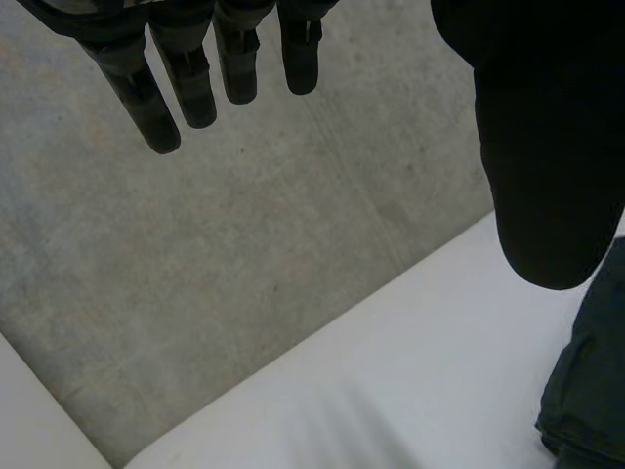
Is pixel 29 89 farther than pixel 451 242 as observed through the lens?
No

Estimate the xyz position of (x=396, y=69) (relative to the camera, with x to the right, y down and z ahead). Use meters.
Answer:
(0.142, -0.286, 0.650)

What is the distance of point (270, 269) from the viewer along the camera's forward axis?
62.9 cm

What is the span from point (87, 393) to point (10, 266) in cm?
22.0

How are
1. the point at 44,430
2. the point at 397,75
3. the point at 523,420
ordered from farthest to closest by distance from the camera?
the point at 397,75 → the point at 44,430 → the point at 523,420

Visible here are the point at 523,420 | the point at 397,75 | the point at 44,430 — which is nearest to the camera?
the point at 523,420

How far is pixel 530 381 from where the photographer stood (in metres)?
0.34

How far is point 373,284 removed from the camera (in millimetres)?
672

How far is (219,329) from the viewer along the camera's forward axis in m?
0.62

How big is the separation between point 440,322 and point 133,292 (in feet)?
1.48

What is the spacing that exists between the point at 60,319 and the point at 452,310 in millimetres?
564

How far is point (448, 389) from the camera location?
0.38 metres

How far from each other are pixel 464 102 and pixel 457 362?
1.577 feet

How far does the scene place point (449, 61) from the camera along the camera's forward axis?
670 millimetres

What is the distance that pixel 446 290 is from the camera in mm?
548

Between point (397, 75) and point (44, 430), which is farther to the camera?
point (397, 75)

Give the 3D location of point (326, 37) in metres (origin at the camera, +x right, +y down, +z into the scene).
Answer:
(0.021, -0.325, 0.620)

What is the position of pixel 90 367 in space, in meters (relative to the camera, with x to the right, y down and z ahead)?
(-0.341, 0.199, 0.582)

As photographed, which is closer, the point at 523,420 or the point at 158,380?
the point at 523,420

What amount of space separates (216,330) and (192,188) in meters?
0.23

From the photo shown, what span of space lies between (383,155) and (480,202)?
211mm

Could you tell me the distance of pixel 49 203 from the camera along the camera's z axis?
0.55 metres

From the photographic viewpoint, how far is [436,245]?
2.272 feet
